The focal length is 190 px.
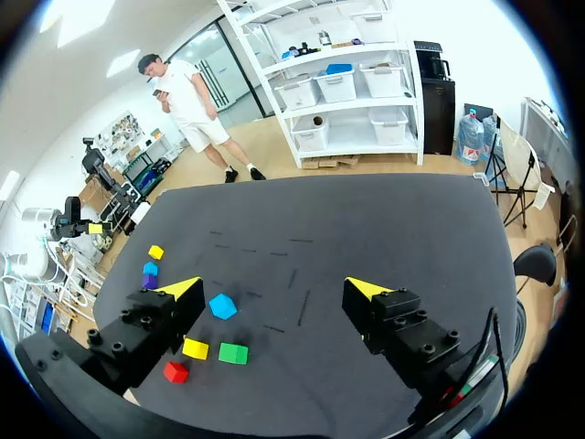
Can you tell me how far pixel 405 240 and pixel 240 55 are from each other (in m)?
3.960

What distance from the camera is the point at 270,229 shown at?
1.290 feet

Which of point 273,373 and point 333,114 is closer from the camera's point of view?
point 273,373

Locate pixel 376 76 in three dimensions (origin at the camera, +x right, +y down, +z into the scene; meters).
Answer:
(0.649, -0.918, 0.938)

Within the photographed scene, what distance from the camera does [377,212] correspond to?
32.0 centimetres

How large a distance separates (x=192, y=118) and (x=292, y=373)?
6.224 ft

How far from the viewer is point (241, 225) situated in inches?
17.06

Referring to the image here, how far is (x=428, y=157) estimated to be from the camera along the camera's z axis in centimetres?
126.2

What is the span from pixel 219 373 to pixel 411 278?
1.073 feet

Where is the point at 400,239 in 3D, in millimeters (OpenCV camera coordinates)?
(196, 43, 267)

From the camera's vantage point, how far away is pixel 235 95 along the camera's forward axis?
3454mm

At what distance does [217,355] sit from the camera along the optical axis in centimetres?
24.1

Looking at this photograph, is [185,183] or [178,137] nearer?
[185,183]

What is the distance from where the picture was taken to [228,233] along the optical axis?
1.413 ft

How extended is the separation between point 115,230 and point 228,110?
3583mm

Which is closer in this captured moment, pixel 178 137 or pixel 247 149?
pixel 247 149

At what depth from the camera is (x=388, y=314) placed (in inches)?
2.37

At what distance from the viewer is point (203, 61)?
9.385 ft

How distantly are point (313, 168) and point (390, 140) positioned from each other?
2.518 feet

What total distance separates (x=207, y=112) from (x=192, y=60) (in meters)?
2.924

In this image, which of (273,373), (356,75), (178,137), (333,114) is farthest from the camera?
(178,137)

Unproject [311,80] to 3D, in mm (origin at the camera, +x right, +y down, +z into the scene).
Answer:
(231, -974, 1163)

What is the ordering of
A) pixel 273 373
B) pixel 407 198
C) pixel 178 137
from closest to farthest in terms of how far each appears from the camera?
pixel 273 373
pixel 407 198
pixel 178 137
